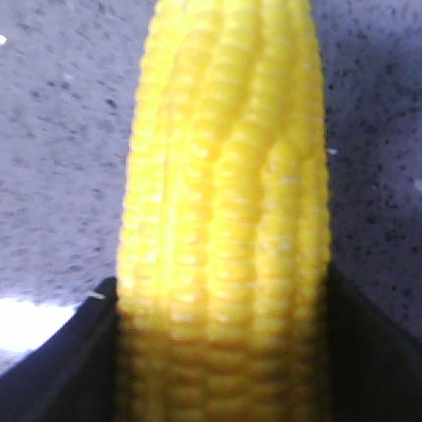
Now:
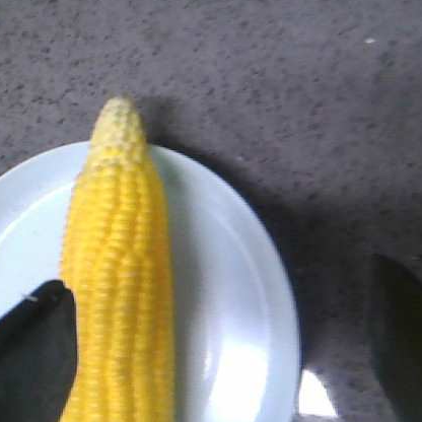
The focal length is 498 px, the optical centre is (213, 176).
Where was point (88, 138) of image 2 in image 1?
out of view
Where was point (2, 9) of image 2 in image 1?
out of view
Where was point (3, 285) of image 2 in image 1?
out of view
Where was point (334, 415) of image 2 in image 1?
out of view
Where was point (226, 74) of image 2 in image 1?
out of view
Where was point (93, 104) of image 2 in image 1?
out of view
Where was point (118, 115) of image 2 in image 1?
out of view
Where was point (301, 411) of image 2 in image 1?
out of view
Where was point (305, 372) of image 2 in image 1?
out of view
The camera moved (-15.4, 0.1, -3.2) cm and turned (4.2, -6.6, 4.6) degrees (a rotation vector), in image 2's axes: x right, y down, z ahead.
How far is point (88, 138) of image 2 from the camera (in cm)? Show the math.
Match in image 1: out of view, so can't triangulate
Estimated depth ≈ 25.7 cm
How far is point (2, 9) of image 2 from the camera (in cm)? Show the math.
Match in image 1: out of view, so can't triangulate
Estimated depth ≈ 28.3 cm
